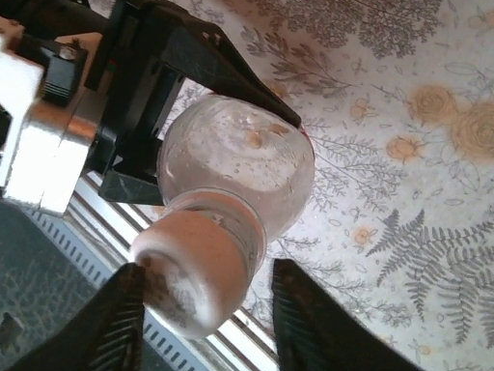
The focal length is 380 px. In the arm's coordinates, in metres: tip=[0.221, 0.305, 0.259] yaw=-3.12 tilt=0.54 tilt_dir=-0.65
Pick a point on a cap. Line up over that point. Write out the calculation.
Cap: pixel (191, 261)
Going straight down, the gripper lands at: (210, 279)
Offset right in the image ≈ -0.001 m
Offset up in the image ≈ 0.008 m
Image right, in the arm's axes = (cos(yaw), sin(yaw)) = (cos(-3.12), sin(-3.12)) = (-1.000, -0.022)
Image up, in the arm's axes = (-sin(yaw), cos(yaw)) = (0.022, -1.000)
Move = offset right · image right + offset up · image up = -0.001 · (-1.000, -0.022) + 0.008 · (0.022, -1.000) = (0.001, -0.008) m
Target = tip + move = (0.221, 0.305) + (0.001, -0.008) = (0.222, 0.297) m
Distance to move = √(0.001² + (-0.008)²) = 0.008 m
Lined up before the move (within 0.02 m)? 0.008 < 0.02, so yes
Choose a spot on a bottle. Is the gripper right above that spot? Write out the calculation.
Bottle: pixel (249, 159)
Going straight down, the gripper lands at: (210, 279)
Offset right in the image ≈ -0.009 m (measured parallel to the ground, though from here the point appears right of the landing spot)
Offset up in the image ≈ 0.022 m
Image right, in the arm's axes = (cos(yaw), sin(yaw)) = (cos(-3.12), sin(-3.12)) = (-1.000, -0.022)
Image up, in the arm's axes = (-sin(yaw), cos(yaw)) = (0.022, -1.000)
Move = offset right · image right + offset up · image up = -0.009 · (-1.000, -0.022) + 0.022 · (0.022, -1.000) = (0.009, -0.022) m
Target = tip + move = (0.221, 0.305) + (0.009, -0.022) = (0.230, 0.283) m
Distance to move = √(0.009² + (-0.022)²) = 0.024 m
Lined up (within 0.02 m)? 0.024 ≥ 0.02, so no
